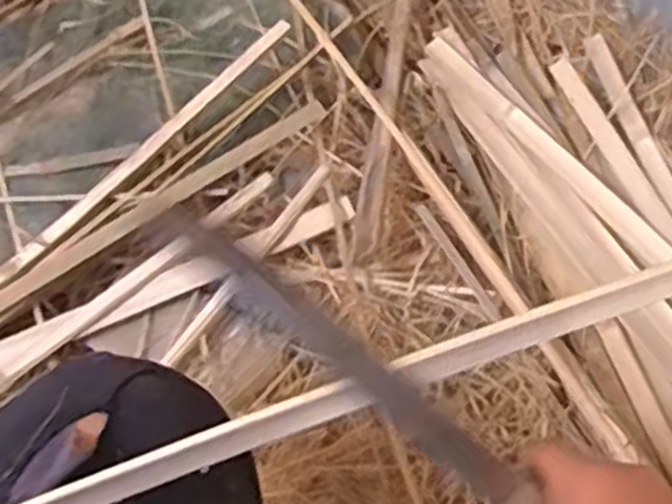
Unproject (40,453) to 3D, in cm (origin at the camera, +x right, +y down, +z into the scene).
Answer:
(-15.2, 10.6, 45.7)

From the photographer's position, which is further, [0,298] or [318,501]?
[0,298]

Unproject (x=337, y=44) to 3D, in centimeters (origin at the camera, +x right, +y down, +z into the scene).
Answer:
(0.6, -23.1, 93.7)

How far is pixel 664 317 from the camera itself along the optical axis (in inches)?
27.86

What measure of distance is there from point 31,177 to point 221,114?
208mm

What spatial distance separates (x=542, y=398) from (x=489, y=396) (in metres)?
0.049

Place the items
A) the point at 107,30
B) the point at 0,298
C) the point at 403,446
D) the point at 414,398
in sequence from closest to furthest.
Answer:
the point at 414,398 < the point at 403,446 < the point at 0,298 < the point at 107,30

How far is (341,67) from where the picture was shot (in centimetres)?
93.9

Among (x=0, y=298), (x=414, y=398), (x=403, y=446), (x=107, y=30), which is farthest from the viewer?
(x=107, y=30)

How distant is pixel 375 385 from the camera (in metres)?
0.405

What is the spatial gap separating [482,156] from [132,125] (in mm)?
395

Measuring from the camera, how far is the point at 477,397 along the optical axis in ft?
2.420

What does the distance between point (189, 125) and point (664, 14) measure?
0.543 m

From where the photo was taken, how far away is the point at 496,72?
94.1 centimetres

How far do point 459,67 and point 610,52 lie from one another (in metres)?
0.182

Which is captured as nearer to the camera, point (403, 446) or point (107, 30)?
point (403, 446)

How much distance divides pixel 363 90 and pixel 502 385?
386mm

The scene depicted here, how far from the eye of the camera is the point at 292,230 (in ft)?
2.859

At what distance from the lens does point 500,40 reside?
1019 millimetres

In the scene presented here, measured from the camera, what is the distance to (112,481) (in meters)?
0.426

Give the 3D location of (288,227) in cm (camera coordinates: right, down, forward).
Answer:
(-4.6, -2.5, 87.3)

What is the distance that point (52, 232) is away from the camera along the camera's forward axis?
89.4cm
